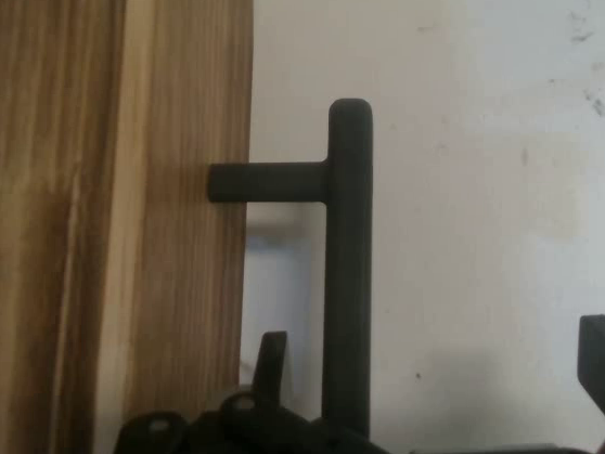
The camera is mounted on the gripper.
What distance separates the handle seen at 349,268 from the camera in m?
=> 0.206
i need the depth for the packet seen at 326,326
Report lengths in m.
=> Not in view.
